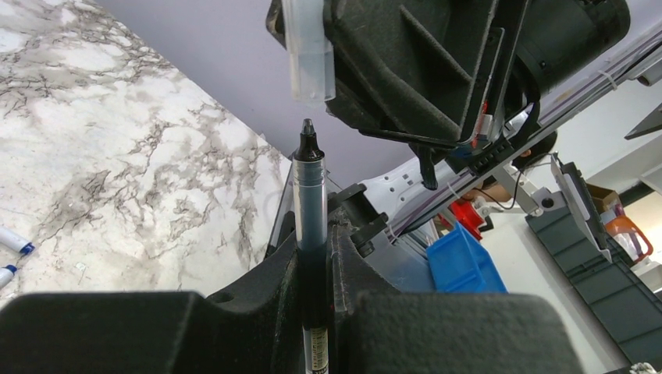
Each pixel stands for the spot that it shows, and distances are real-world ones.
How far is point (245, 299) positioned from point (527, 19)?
0.733ft

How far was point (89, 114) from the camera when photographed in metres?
0.388

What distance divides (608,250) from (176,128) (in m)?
0.689

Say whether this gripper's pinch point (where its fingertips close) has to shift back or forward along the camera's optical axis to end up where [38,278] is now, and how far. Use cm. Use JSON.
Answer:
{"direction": "forward", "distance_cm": 10.8}

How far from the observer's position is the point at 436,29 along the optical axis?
0.128 meters

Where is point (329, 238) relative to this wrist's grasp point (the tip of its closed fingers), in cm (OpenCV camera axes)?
(0.5, -0.1, -2.5)

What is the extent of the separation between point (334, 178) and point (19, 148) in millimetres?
537

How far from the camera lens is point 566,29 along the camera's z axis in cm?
19.7

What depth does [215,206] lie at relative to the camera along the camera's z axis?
0.445m

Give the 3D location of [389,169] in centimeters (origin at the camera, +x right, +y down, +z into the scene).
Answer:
(12.1, -4.7, 73.6)

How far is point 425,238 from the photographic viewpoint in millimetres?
986

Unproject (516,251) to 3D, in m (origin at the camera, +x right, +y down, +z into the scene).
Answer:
(1.295, 0.428, 2.388)

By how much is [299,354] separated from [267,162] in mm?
511

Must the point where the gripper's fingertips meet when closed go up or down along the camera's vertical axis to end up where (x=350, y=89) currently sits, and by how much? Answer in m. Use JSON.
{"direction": "up", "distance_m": 0.052}

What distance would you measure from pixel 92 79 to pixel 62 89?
50 mm

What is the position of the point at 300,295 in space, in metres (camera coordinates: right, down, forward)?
(-0.011, 0.035, 0.112)

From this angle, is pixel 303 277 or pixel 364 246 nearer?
pixel 303 277

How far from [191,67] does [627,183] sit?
2933 millimetres

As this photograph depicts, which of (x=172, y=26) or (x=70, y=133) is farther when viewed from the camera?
(x=172, y=26)

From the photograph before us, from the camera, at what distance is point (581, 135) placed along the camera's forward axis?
2.194 metres

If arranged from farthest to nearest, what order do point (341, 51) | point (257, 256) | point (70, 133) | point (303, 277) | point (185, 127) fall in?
1. point (185, 127)
2. point (257, 256)
3. point (70, 133)
4. point (303, 277)
5. point (341, 51)

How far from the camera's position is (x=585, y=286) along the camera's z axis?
1.944m

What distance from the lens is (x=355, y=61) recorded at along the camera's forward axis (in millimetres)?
88

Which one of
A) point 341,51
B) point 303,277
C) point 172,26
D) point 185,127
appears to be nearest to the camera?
point 341,51

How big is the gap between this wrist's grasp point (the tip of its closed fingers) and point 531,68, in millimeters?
167

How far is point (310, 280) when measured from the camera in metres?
0.110

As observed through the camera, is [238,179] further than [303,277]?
Yes
